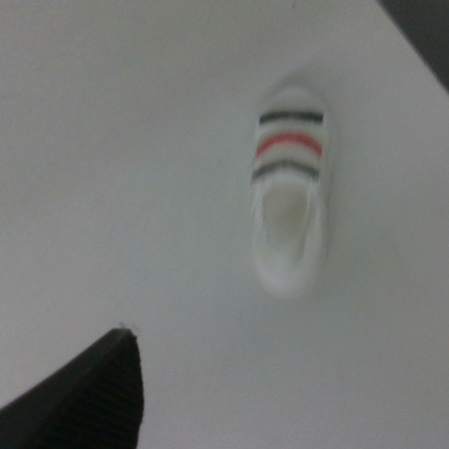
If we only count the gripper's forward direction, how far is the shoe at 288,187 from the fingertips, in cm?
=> 21.7
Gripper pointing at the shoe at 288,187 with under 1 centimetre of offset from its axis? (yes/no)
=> No
